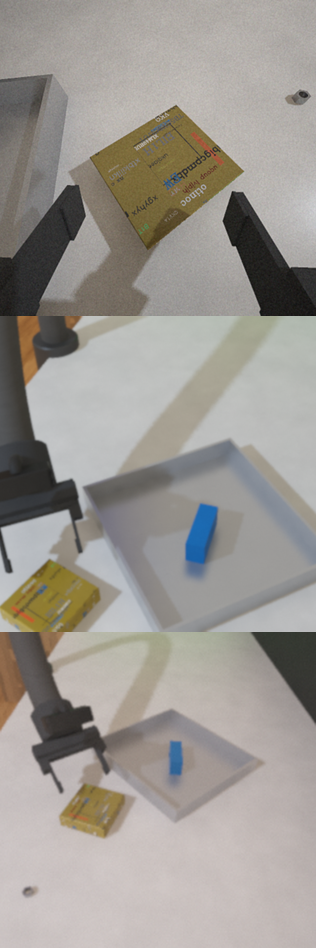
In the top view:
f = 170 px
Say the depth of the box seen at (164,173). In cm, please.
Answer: 12.5 centimetres
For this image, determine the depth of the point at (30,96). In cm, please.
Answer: 18.3 centimetres
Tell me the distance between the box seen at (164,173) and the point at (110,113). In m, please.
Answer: 0.097 metres
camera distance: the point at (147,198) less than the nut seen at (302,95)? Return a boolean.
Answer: true
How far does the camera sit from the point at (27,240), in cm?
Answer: 6.2 centimetres
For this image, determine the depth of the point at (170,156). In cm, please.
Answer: 13.1 centimetres
